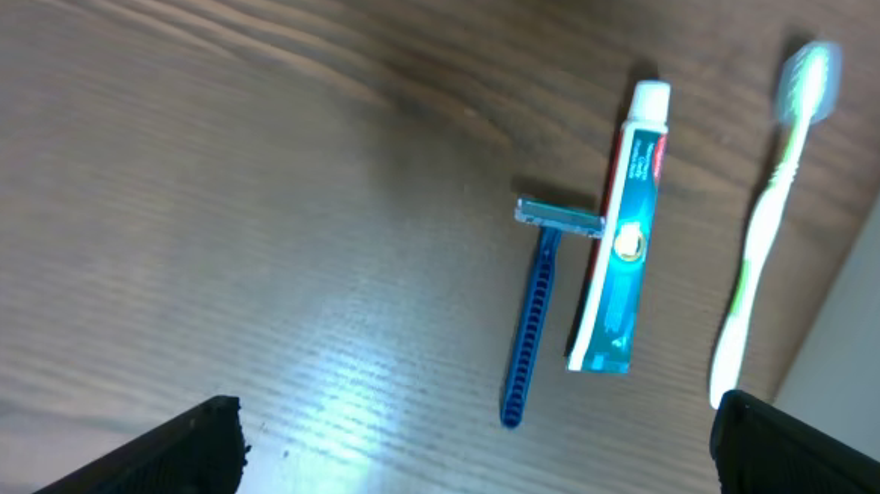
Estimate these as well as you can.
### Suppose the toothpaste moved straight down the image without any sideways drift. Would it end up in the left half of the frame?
no

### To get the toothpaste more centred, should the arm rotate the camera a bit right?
yes

